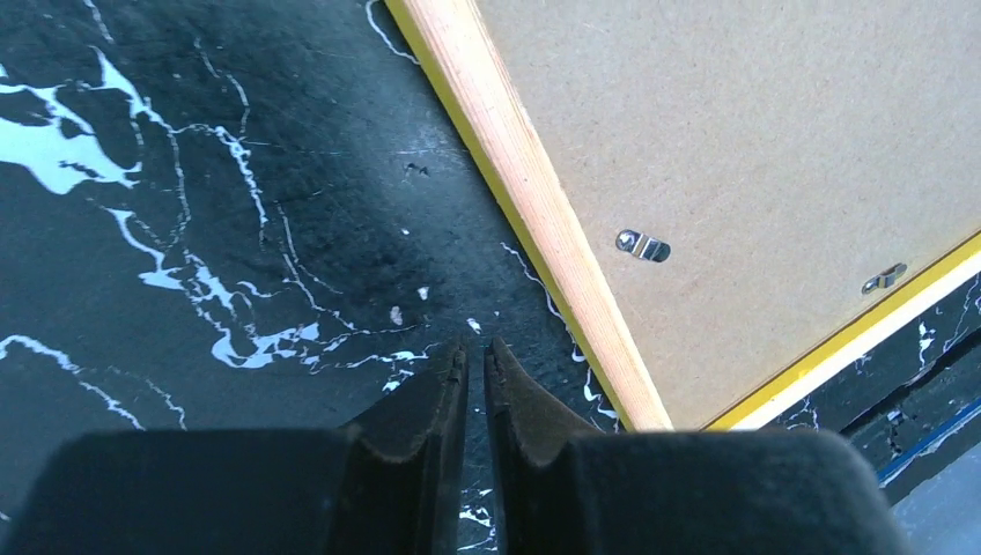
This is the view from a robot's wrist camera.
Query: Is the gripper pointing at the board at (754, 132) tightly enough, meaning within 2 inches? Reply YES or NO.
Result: NO
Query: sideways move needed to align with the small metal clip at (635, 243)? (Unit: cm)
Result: From here, 5.7 centimeters right.
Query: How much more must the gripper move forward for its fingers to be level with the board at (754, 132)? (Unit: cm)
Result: About 7.0 centimeters along the axis.
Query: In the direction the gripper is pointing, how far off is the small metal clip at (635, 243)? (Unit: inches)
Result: Something like 1.7 inches.
